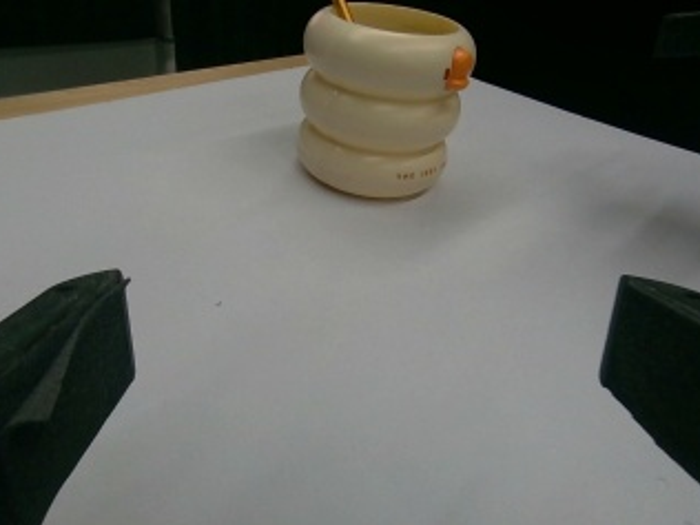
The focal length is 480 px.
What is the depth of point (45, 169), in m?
0.303
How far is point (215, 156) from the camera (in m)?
0.343
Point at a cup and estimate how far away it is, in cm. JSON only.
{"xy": [393, 60], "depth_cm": 25.4}
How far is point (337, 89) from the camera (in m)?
0.279
